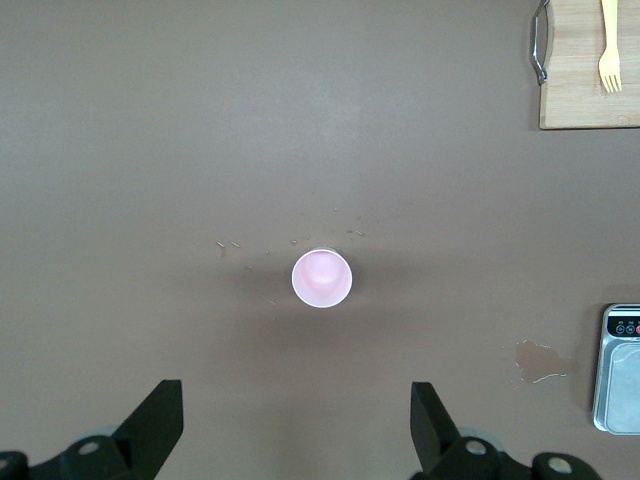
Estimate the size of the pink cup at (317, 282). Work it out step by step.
Real size ~ 8.3 cm
Edge pixels: (301, 299), (342, 257)
Apparent size = sqrt((342 - 301)**2 + (299 - 257)**2) = 59 px
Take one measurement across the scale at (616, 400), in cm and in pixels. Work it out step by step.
Real size ~ 19.7 cm
Edge pixels: (616, 304), (616, 434)
Apparent size = 434 - 304 = 130 px
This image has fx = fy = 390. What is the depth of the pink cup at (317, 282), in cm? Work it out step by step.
Distance = focal length * real size / apparent size = 390 * 8.3 / 59 = 54.9 cm
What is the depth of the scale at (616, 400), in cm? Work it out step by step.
Distance = focal length * real size / apparent size = 390 * 19.7 / 130 = 59.1 cm
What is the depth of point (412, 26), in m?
0.52
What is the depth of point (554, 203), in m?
0.56
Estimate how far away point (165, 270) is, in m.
0.58
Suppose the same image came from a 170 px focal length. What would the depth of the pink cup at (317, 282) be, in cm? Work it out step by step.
Distance = focal length * real size / apparent size = 170 * 8.3 / 59 = 23.9 cm
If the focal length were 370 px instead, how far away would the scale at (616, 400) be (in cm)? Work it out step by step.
Distance = focal length * real size / apparent size = 370 * 19.7 / 130 = 56.1 cm
